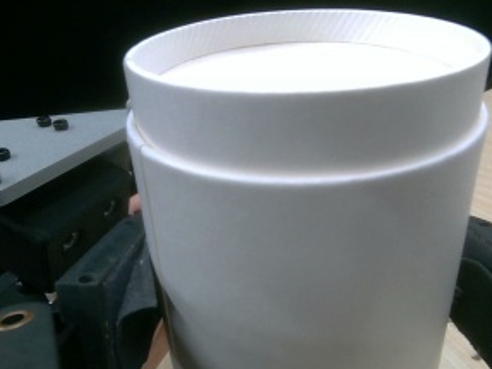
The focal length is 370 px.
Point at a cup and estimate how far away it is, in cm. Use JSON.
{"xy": [307, 120], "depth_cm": 4.4}
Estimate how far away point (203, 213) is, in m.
0.053
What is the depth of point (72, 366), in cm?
6.6
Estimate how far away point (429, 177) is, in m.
0.051
